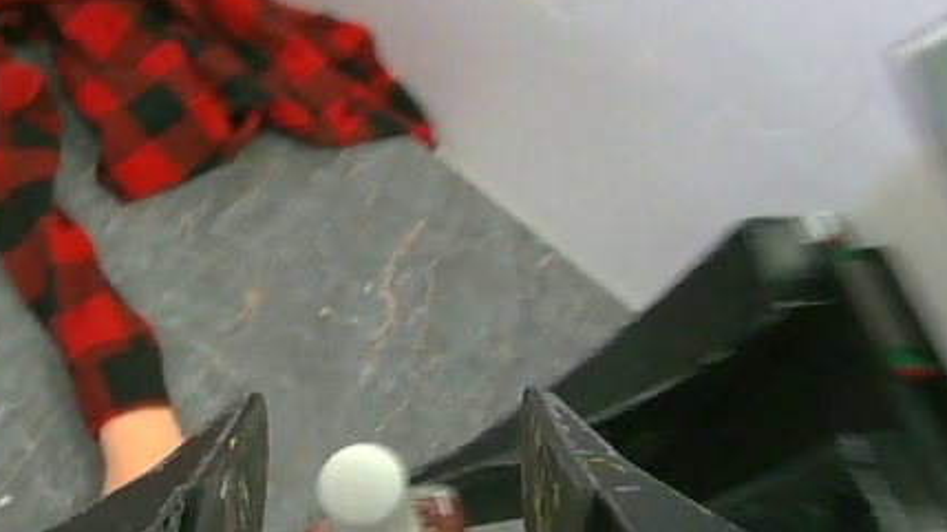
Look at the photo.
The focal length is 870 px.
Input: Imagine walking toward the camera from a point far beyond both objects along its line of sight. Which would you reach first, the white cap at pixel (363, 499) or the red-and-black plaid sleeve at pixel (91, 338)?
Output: The red-and-black plaid sleeve.
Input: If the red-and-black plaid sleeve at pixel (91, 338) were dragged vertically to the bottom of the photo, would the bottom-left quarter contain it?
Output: Yes.
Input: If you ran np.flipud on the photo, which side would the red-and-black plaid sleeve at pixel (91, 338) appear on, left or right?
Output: Left.
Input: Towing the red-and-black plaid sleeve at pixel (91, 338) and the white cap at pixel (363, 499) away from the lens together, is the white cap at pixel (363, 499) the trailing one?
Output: Yes.
